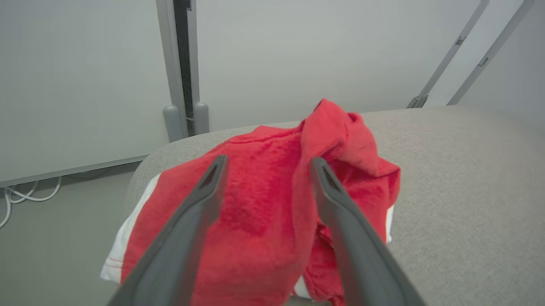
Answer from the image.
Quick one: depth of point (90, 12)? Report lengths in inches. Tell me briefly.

I'd estimate 14.2 inches.

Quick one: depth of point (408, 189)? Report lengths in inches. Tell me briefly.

I'd estimate 10.6 inches.

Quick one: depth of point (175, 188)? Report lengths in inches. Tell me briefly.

I'd estimate 5.7 inches.

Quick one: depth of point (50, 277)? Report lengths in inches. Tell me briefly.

I'd estimate 17.0 inches.

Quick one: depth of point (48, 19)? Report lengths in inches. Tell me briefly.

I'd estimate 13.4 inches.

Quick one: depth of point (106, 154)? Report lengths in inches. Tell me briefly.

I'd estimate 22.4 inches.

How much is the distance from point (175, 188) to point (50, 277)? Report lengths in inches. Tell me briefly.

About 22.8 inches, straight-line.

